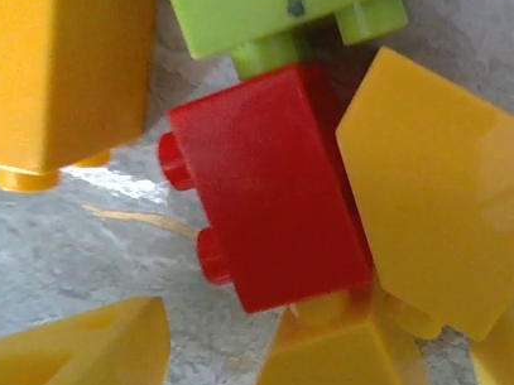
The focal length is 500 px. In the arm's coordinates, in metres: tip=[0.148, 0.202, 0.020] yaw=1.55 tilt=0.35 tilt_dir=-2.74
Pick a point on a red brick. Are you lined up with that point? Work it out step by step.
Red brick: pixel (274, 187)
Going straight down, the gripper lands at: (319, 317)
Offset right in the picture ≈ -0.002 m
Offset up in the picture ≈ 0.031 m
Picture right, in the arm's axes = (cos(yaw), sin(yaw)) = (cos(1.55), sin(1.55)) = (0.021, 1.000)
Picture up, in the arm's axes = (-sin(yaw), cos(yaw)) = (-1.000, 0.021)
Move = offset right × picture right + offset up × picture up = -0.002 × (0.021, 1.000) + 0.031 × (-1.000, 0.021) = (-0.031, -0.001) m
Target = tip + move = (0.148, 0.202) + (-0.031, -0.001) = (0.117, 0.201) m
Distance to move = √((-0.031)² + (-0.001)²) = 0.031 m
Lined up (within 0.02 m)? 0.031 ≥ 0.02, so no
